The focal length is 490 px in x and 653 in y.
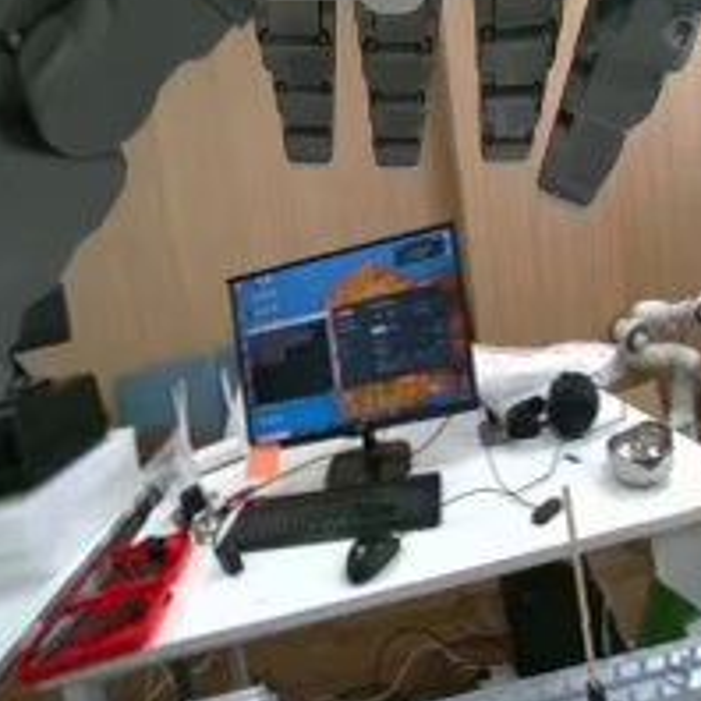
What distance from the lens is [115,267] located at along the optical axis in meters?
2.861

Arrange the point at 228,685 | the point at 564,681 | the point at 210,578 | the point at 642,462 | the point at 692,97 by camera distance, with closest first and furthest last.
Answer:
1. the point at 564,681
2. the point at 642,462
3. the point at 210,578
4. the point at 228,685
5. the point at 692,97

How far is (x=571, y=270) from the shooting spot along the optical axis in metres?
2.622

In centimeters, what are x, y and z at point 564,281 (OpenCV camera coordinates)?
(118.1, -28.7, 262.7)

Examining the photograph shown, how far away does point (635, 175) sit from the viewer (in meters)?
2.599

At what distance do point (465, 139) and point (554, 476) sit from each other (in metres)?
1.933

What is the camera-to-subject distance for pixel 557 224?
259.4 centimetres

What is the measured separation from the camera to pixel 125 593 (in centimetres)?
89.4

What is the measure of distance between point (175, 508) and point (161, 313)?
6.073 ft

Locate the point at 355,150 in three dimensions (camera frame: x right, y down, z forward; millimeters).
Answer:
(32, -868, 2778)

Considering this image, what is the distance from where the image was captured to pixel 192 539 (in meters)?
1.067

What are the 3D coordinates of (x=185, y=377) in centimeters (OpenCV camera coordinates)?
(-92.7, 11.2, 276.8)

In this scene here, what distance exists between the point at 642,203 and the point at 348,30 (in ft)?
5.913

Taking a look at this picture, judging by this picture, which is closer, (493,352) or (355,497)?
(355,497)

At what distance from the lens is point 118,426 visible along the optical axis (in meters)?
2.890

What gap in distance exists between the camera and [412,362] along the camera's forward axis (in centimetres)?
111.5

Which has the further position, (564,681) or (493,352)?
(493,352)

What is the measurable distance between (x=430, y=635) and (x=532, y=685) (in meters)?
1.475

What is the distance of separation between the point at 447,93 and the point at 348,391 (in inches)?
79.21

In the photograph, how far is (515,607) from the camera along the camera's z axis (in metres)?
1.082

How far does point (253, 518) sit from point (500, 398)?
2.040 ft

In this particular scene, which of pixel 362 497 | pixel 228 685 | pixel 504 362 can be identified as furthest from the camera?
pixel 228 685

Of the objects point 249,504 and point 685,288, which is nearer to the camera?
point 249,504
